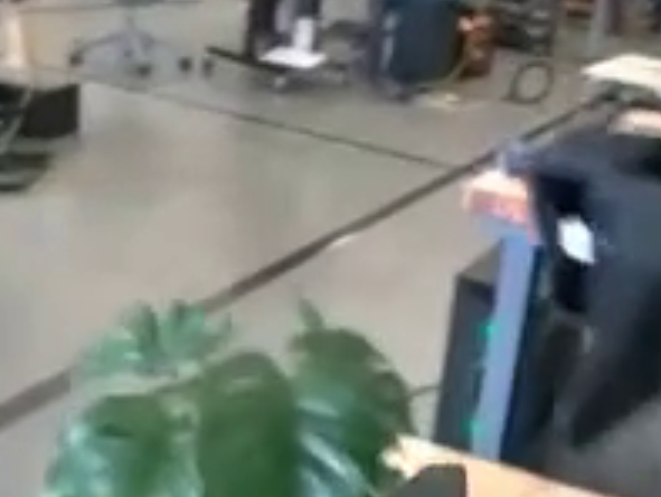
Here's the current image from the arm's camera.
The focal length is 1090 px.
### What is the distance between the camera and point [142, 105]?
Approx. 5.54 metres.

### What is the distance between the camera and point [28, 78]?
Approx. 4.85 metres.

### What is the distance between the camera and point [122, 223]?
Approx. 4.06 metres.

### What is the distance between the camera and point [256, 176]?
Approx. 4.75 metres.

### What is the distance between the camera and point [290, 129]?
Approx. 5.42 metres.

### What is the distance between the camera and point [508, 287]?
Approx. 1.76 metres.

